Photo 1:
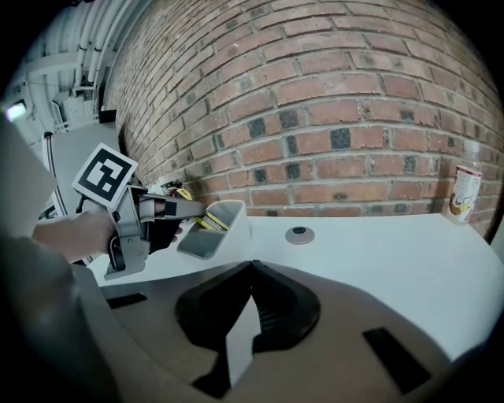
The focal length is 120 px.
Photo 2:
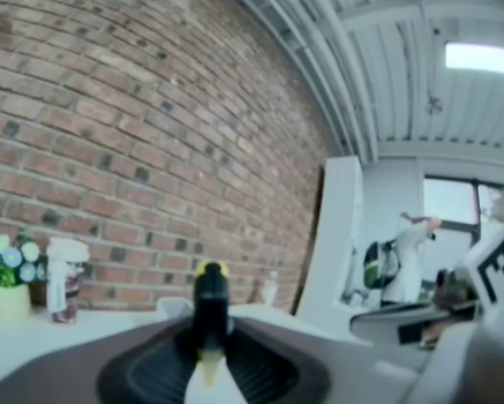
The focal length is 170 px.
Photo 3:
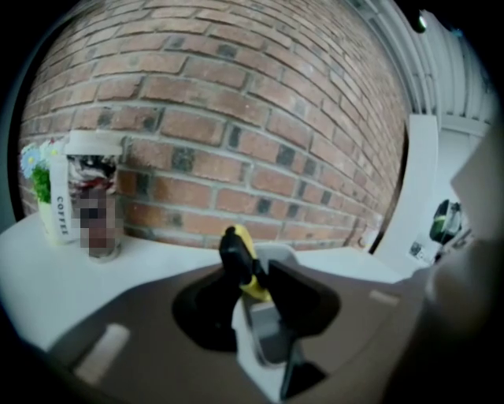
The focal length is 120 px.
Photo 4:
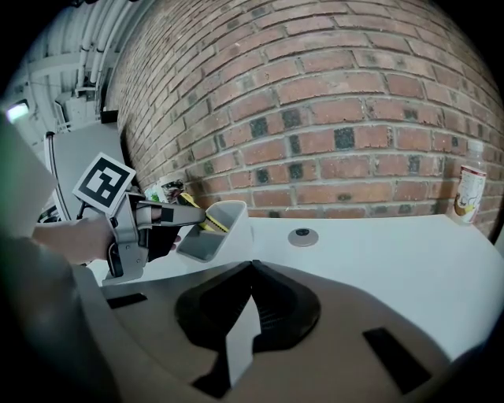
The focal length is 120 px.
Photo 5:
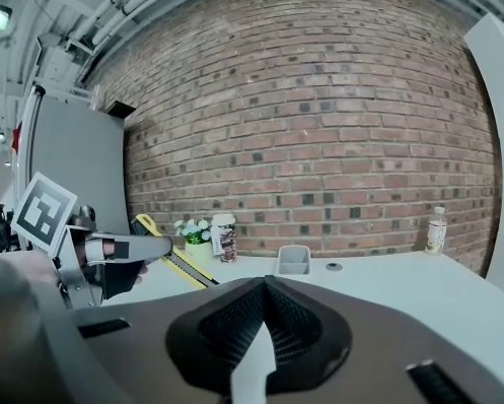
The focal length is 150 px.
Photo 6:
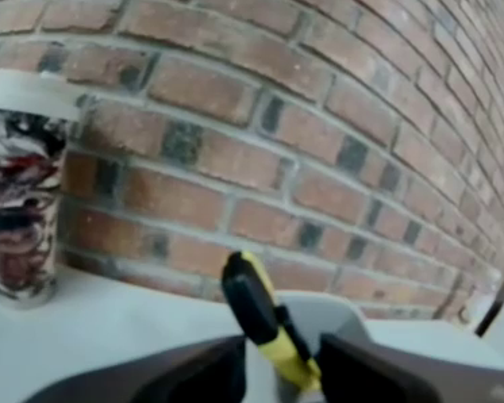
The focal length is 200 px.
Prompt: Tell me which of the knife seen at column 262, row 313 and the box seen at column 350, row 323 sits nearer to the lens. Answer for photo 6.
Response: The knife

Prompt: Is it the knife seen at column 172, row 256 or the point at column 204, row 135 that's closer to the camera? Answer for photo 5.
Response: The knife seen at column 172, row 256

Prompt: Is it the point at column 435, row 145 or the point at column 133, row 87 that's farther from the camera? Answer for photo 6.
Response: The point at column 435, row 145

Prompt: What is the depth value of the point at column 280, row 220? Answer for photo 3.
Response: 286 mm

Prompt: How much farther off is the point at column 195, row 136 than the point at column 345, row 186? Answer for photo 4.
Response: 106 mm

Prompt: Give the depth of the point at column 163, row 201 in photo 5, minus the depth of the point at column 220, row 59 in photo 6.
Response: 549 mm

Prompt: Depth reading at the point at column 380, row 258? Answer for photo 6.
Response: 279 mm

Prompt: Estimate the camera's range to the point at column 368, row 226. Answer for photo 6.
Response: 263 mm

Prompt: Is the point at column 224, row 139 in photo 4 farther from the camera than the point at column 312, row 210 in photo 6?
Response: Yes

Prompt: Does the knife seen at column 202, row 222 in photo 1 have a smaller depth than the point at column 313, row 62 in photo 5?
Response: Yes

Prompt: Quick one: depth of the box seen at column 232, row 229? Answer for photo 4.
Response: 166 mm

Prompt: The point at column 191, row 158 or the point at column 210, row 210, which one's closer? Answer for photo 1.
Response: The point at column 210, row 210

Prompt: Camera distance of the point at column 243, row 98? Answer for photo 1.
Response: 231 mm

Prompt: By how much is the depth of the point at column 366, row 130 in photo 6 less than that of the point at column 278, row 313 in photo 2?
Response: 499 mm

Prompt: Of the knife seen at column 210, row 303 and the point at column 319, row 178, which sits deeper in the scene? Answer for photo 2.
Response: The point at column 319, row 178

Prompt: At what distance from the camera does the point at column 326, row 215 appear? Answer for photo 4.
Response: 266 mm

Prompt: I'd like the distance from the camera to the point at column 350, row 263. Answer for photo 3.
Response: 312 mm

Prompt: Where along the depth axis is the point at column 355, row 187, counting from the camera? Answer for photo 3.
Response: 358 mm

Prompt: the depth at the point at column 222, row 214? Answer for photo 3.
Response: 235 mm

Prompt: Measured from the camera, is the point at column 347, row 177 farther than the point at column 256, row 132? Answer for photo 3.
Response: Yes

